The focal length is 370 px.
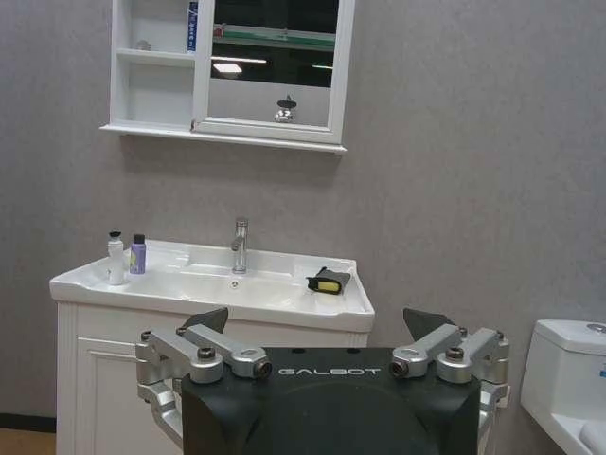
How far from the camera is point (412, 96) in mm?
1269

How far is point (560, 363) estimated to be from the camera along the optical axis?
121.0 centimetres

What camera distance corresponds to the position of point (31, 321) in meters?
1.426

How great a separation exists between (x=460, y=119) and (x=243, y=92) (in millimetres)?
749

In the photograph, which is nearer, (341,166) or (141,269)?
(141,269)

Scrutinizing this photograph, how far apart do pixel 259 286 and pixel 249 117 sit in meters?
0.566

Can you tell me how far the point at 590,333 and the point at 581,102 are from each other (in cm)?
78.8

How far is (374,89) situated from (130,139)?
2.894 ft

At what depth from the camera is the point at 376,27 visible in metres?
1.241

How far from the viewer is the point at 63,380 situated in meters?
0.908

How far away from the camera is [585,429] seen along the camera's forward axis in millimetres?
1126

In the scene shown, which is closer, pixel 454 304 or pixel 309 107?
pixel 309 107

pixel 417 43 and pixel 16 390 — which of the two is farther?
pixel 16 390

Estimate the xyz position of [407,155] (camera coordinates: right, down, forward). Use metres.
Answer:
(0.383, -0.262, 1.298)

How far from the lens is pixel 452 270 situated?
4.427 ft

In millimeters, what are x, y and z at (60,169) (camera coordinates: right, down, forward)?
(-875, -224, 1340)

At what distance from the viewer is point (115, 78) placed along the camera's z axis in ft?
3.909

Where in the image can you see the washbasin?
[213, 295]
